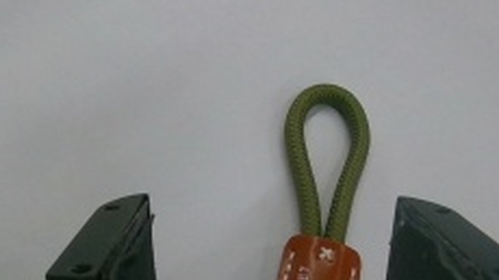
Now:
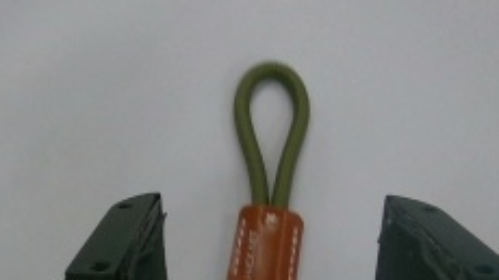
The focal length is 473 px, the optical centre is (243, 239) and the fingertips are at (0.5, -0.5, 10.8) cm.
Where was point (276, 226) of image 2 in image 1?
[332, 263]
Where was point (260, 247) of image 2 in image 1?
out of view
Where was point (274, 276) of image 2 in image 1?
out of view
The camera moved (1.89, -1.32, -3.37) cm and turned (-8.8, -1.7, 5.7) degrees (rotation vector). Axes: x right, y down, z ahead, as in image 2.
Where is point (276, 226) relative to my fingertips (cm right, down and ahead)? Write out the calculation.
Same point in image 1: (332, 263)
Lens distortion: small
With the camera's turn undone = (332, 263) rotated by (8.8, 1.7, -5.7) degrees = (345, 180)
Parallax in x = 345 - 276 = 69 px
Pixels from centre = 345 - 243 = 102 px
Depth = (focal length · move right - pixels from centre · move ahead) / parallax = (473 · 1.89 - 102 · (-3.37)) / 69 = (893.97 - (-343.74)) / 69 = 1237.71 / 69 = 17.9 cm
Right of the camera = (x - centre x) · depth / focal length = (276 - 243) · 17.9 / 473 = 1.2 cm
Down from the camera = (y - centre y) · depth / focal length = (226 - 239) · 17.9 / 473 = -0.5 cm
From the fingertips = (right, down, depth) - fingertips = (1.2, -0.5, 17.9) - (0.5, -0.5, 10.8) = (0.7, 0.0, 7.1) cm
Between the fingers? no
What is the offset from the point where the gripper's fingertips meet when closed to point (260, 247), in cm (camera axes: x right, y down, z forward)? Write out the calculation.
Same point in image 1: out of view, so can't triangulate
Estimated depth ≈ 17.6 cm
Right of the camera = (x - centre x) · depth / focal length = (260 - 243) · 17.6 / 473 = 0.6 cm
Down from the camera = (y - centre y) · depth / focal length = (247 - 239) · 17.6 / 473 = 0.3 cm
From the fingertips = (right, down, depth) - fingertips = (0.6, 0.3, 17.6) - (0.5, -0.5, 10.8) = (0.1, 0.8, 6.8) cm
Between the fingers? no
